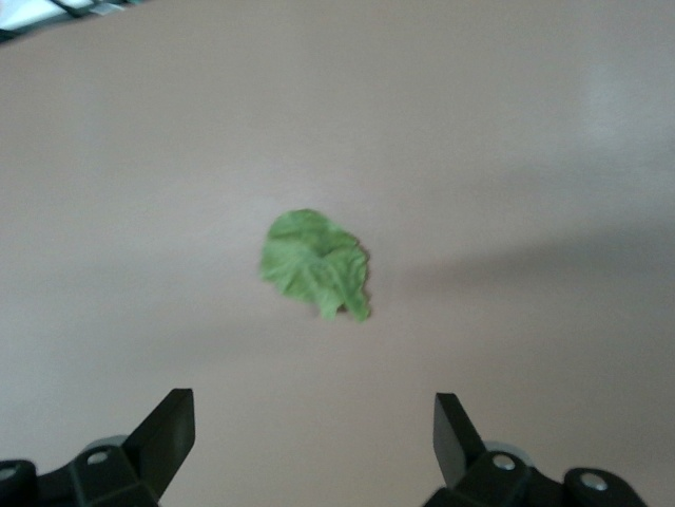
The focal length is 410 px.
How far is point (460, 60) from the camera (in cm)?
36.3
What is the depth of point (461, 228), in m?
0.38
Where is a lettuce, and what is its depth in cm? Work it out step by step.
Position in the image: (315, 264)
Endpoints: (267, 234), (365, 289)
Apparent span = sqrt((365 - 267)^2 + (289 - 234)^2) = 112 px
Physical span ≈ 11.4 cm
Distance from the camera = focal length * physical span / apparent span = 410 * 11.4 / 112 = 41.7 cm
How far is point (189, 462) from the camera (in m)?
0.47
